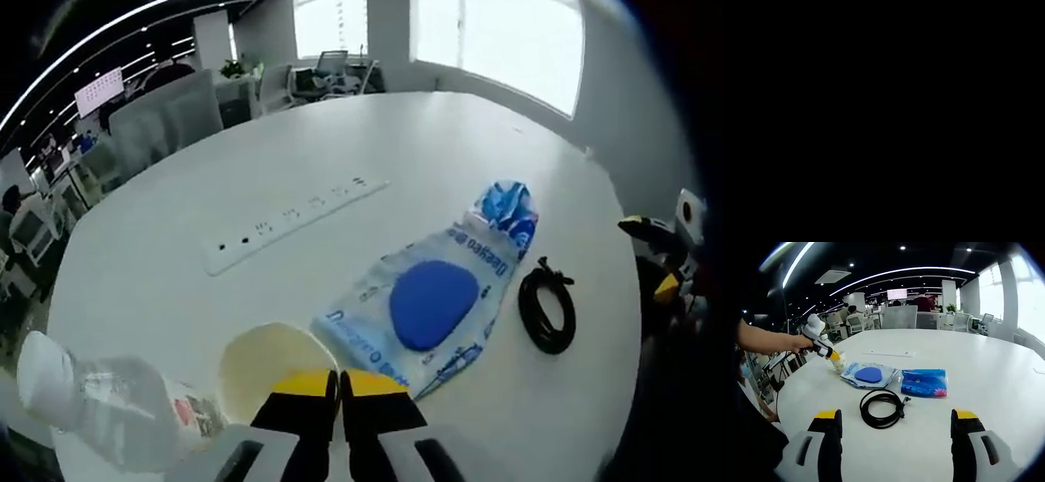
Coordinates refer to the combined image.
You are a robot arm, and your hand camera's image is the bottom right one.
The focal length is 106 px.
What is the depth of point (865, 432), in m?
0.205
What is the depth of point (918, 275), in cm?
332.6
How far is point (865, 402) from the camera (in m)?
0.274
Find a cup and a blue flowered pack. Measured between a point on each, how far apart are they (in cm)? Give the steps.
Cup: at (839, 364), depth ≈ 42.3 cm
Blue flowered pack: at (924, 381), depth ≈ 29.6 cm
Gap across the image ≈ 33.0 cm
Depth gap = 42.3 - 29.6 = 12.7 cm
Total distance = √(gap across the image² + depth gap²) = √(33.0² + 12.7²) = 35.4 cm
